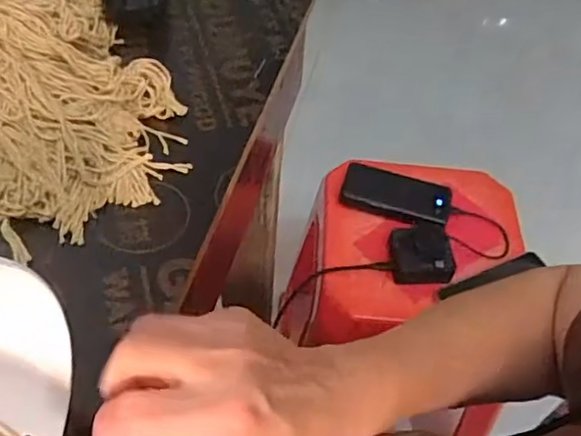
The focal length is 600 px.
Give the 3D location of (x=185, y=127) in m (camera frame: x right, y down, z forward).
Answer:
(-0.080, -0.070, 0.459)

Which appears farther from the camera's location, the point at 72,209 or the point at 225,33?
the point at 225,33

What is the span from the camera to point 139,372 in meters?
0.274

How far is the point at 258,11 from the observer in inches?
22.11

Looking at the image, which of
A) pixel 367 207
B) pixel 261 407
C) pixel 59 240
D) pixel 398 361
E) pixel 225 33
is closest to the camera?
pixel 261 407

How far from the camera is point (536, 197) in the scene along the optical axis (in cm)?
251.2

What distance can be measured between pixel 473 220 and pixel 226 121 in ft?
1.710

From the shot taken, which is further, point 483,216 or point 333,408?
point 483,216

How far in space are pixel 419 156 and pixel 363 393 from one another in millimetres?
2329

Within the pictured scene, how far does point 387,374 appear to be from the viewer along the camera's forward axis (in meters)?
0.336

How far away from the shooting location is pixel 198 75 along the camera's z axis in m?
0.495

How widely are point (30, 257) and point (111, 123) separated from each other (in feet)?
0.357

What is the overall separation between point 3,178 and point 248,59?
0.228 m

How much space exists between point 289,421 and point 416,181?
66.9 cm

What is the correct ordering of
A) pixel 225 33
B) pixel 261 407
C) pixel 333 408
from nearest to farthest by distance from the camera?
pixel 261 407
pixel 333 408
pixel 225 33

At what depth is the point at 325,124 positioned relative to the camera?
1970 mm

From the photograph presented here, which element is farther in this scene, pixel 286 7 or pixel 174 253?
pixel 286 7

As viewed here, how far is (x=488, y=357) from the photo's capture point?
37.0 centimetres

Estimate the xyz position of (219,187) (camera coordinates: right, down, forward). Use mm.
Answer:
(-51, -22, 429)

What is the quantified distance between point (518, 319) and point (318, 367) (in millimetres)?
155

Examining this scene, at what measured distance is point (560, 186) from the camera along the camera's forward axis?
2.512m

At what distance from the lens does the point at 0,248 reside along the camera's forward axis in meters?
0.378

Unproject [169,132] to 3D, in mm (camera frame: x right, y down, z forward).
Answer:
(-91, -65, 449)
